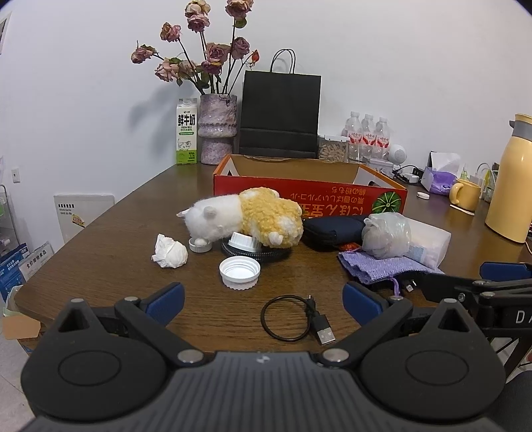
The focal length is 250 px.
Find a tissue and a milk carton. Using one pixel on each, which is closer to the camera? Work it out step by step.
Tissue: pixel (170, 254), depth ≈ 26.0 cm
Milk carton: pixel (187, 107), depth ≈ 75.1 cm
Compare the depths: 26.0 < 75.1
Closer to the camera: tissue
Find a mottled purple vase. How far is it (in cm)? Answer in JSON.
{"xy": [216, 119], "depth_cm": 74.5}
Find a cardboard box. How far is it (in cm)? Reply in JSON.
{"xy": [326, 188], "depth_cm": 37.0}
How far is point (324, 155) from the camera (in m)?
0.808
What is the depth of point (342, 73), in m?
0.779
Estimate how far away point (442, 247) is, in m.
0.256
